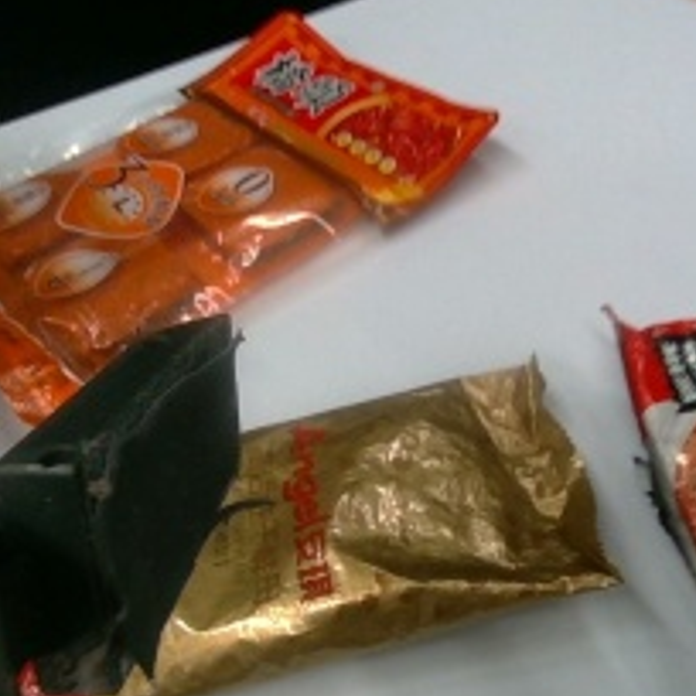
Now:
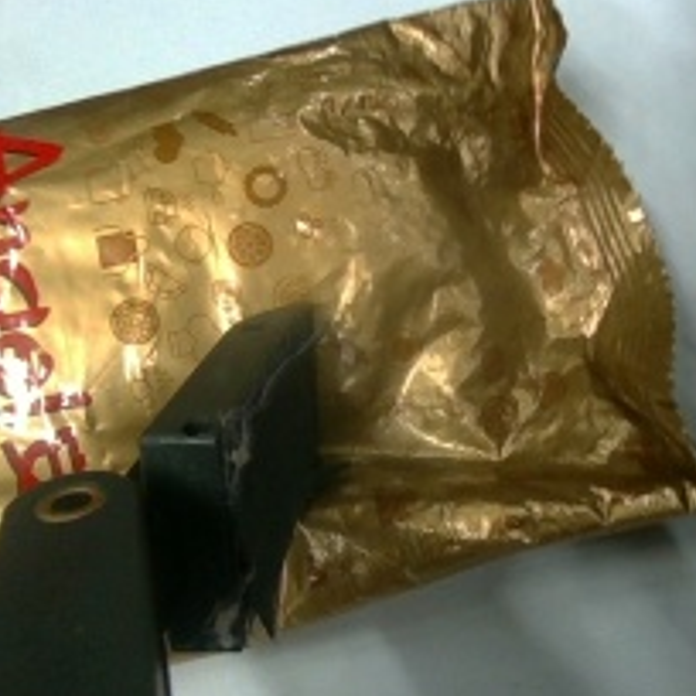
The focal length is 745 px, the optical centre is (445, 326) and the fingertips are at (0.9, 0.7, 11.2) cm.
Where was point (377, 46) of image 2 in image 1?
[454, 390]
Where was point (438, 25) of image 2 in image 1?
[481, 382]
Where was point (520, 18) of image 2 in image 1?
[521, 379]
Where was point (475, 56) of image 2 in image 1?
[502, 402]
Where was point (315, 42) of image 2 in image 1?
[429, 386]
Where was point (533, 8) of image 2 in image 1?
[528, 374]
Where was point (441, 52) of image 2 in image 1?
[483, 394]
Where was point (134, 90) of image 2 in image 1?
[354, 406]
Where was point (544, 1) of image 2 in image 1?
[533, 370]
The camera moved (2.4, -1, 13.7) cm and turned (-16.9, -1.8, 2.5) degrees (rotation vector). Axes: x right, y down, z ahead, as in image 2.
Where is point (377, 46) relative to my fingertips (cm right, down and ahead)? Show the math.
Same point in image 1: (454, 390)
Lens distortion: small
Corrected for the turn = (454, 390) rotated by (16.9, 1.8, -2.5) degrees = (476, 167)
Shift in y = 167 - 46 = 121 px
Pixels from centre = 167 - 326 = -159 px
Depth = (focal length × move down - pixels from centre × move ahead) / shift = (745 × (-1) - (-159) × 13.7) / 121 = (-745 - (-2178.3)) / 121 = 1433.3 / 121 = 11.8 cm
Right of the camera = (x - centre x) × depth / focal length = (377 - 445) × 11.8 / 745 = -1.1 cm
Down from the camera = (y - centre y) × depth / focal length = (46 - 326) × 11.8 / 745 = -4.4 cm
Offset = (right, down, depth) - fingertips = (-1.1, -4.4, 11.8) - (0.9, 0.7, 11.2) = (-2.0, -5.1, 0.6) cm
Between the fingers? no
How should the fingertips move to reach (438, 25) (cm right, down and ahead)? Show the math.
Same point in image 1: (481, 382)
Lens distortion: small
Corrected for the turn = (481, 382) rotated by (16.9, 1.8, -2.5) degrees = (503, 157)
Shift in y = 157 - 25 = 132 px
Pixels from centre = 157 - 326 = -169 px
Depth = (focal length × move down - pixels from centre × move ahead) / shift = (745 × (-1) - (-169) × 13.7) / 132 = (-745 - (-2315.3)) / 132 = 1570.3 / 132 = 11.9 cm
Right of the camera = (x - centre x) × depth / focal length = (438 - 445) × 11.9 / 745 = -0.1 cm
Down from the camera = (y - centre y) × depth / focal length = (25 - 326) × 11.9 / 745 = -4.8 cm
Offset = (right, down, depth) - fingertips = (-0.1, -4.8, 11.9) - (0.9, 0.7, 11.2) = (-1.0, -5.5, 0.7) cm
Between the fingers? no
